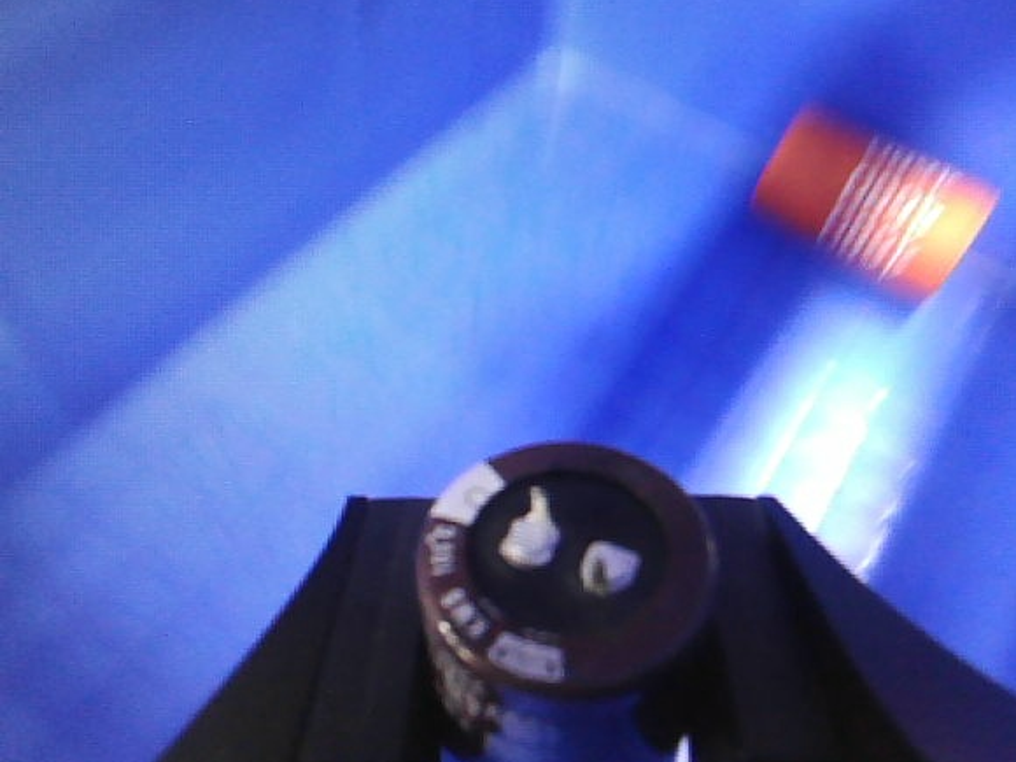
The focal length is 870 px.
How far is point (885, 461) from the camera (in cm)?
30.1
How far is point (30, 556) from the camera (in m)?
0.251
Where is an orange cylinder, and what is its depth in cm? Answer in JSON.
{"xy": [876, 204], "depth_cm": 34.0}
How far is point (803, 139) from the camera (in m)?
0.356
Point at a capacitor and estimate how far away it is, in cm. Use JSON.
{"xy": [564, 573], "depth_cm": 8.3}
